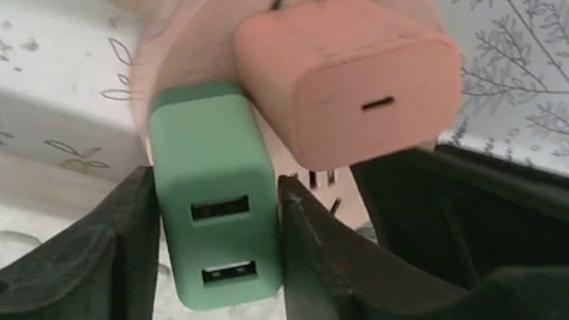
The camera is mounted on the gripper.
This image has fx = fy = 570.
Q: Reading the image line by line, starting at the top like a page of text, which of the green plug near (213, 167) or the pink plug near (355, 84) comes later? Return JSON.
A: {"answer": "the green plug"}
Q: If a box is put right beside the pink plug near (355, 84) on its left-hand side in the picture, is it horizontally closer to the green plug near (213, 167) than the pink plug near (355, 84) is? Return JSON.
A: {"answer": "yes"}
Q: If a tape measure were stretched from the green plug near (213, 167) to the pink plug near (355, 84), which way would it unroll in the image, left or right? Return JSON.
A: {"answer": "right"}
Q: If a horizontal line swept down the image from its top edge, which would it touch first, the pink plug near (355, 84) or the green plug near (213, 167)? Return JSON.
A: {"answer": "the pink plug"}
